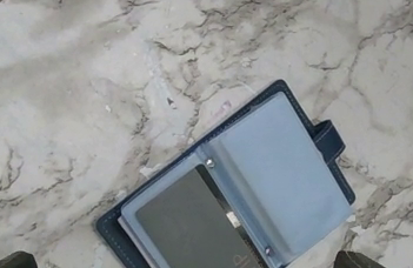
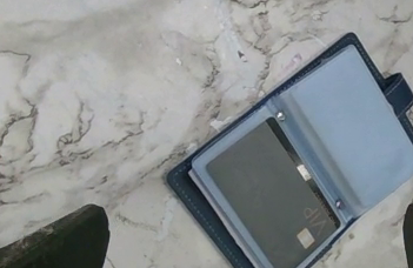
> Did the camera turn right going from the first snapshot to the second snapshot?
No.
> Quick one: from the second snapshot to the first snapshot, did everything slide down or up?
Down.
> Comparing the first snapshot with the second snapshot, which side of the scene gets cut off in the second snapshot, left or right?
Right.
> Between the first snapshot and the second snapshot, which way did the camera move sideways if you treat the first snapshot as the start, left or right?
Left.
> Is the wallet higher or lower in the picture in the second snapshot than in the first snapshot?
Higher.
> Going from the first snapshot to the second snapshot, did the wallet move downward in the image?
No.
